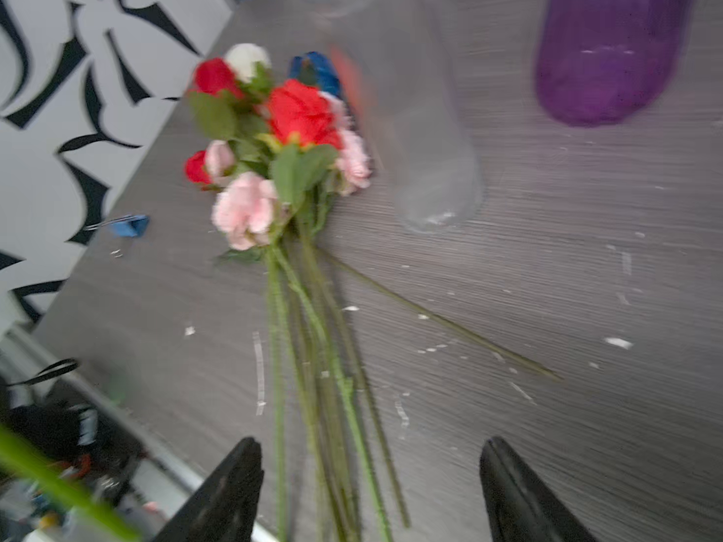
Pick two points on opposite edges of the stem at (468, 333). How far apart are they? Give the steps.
True size ≈ 23.5 cm
Endpoints: (324, 257), (560, 381)
Size in pixels = √((560 - 324)² + (381 - 257)²) = 267 px
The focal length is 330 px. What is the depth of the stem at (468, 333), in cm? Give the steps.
Distance from the camera = focal length · true size / size in pixels = 330 · 23.5 / 267 = 29.0 cm
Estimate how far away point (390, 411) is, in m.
0.267
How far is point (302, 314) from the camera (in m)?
0.338
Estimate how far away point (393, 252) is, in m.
0.327
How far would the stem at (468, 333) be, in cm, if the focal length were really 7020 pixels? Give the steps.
Distance from the camera = focal length · true size / size in pixels = 7020 · 23.5 / 267 = 617.9 cm
